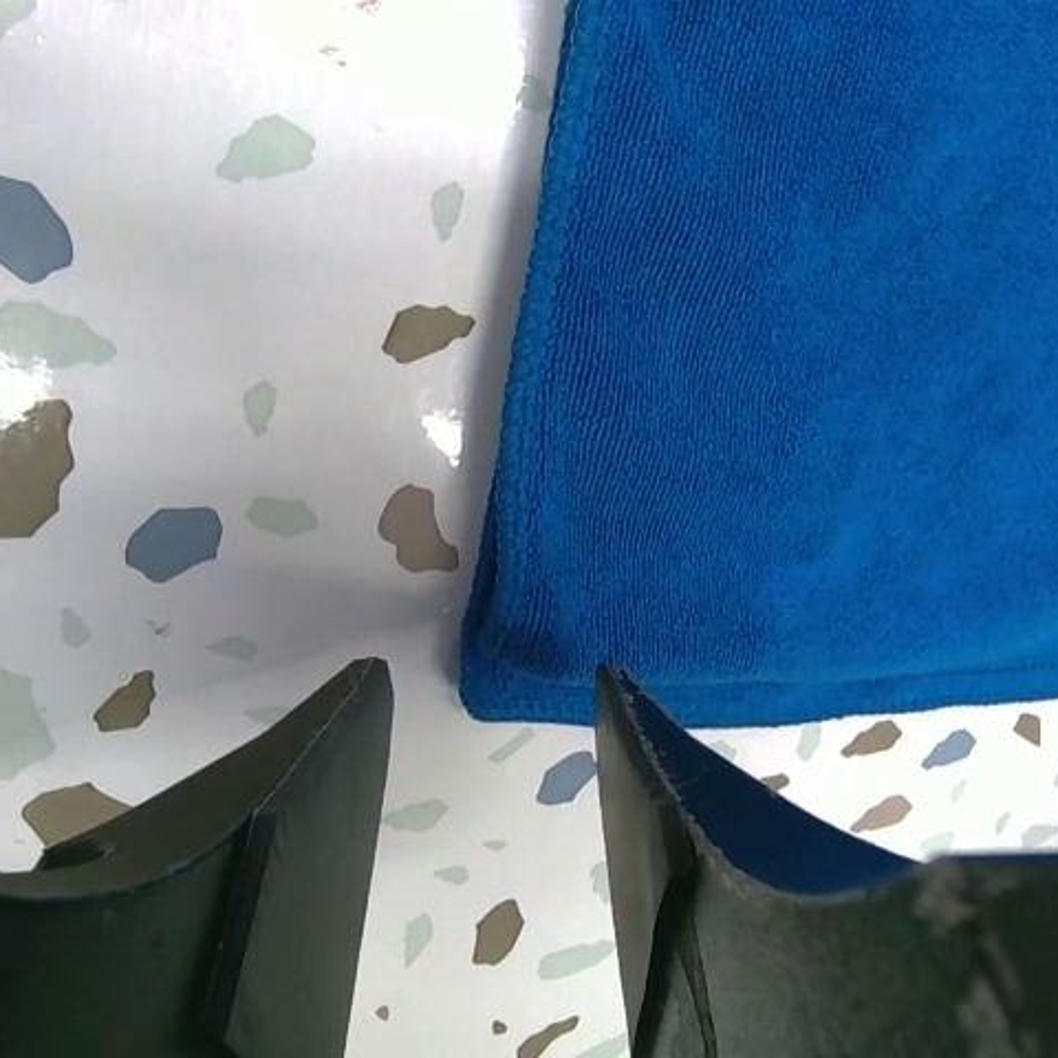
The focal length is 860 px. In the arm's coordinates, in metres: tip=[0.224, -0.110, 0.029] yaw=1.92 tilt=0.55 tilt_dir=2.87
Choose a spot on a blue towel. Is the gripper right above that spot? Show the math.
Blue towel: at (867, 402)
Going straight down, the gripper lands at: (460, 629)
Error right in the picture ≈ 0.086 m
Error up in the picture ≈ 0.038 m
Picture right, in the arm's axes = (cos(yaw), sin(yaw)) = (cos(1.92), sin(1.92)) = (-0.342, 0.940)
Picture up, in the arm's axes = (-sin(yaw), cos(yaw)) = (-0.940, -0.342)
Move = error right × picture right + error up × picture up = 0.086 × (-0.342, 0.940) + 0.038 × (-0.940, -0.342) = (-0.065, 0.068) m
Goal = tip + move = (0.224, -0.110) + (-0.065, 0.068) = (0.159, -0.042) m
Distance to move = √((-0.065)² + 0.068²) = 0.094 m
Lined up (within 0.02 m)? 0.094 ≥ 0.02, so no
